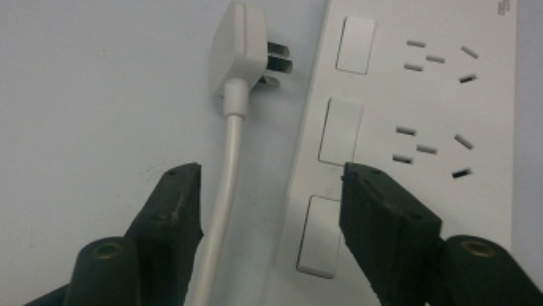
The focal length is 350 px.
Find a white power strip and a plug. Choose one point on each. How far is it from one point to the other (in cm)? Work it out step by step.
White power strip: at (410, 107), depth ≈ 14.5 cm
Plug: at (246, 54), depth ≈ 14.7 cm
Difference in the image plane ≈ 7.3 cm
Depth difference = 14.7 - 14.5 = 0.2 cm
Distance = √(difference in the image plane² + depth difference²) = √(7.3² + 0.2²) = 7.3 cm
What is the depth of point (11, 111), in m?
0.18
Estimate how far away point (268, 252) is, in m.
0.15
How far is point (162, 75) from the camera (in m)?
0.18
